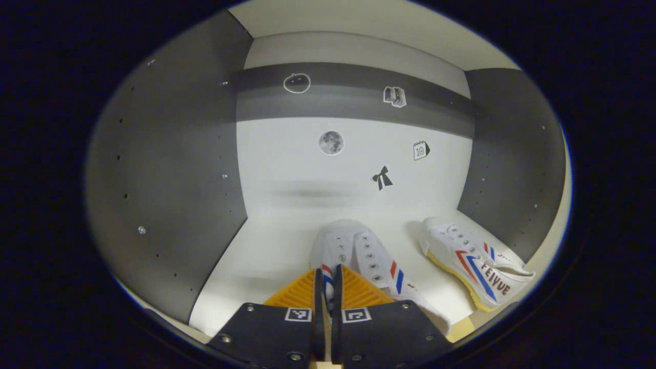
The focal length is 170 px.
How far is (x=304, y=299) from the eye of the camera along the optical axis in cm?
7.9

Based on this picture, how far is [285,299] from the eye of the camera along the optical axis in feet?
0.253

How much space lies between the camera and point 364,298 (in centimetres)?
7.8

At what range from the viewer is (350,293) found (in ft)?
0.278

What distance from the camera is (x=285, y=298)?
78 mm

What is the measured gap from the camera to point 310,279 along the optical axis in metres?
0.106

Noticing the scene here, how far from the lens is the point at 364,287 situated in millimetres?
89
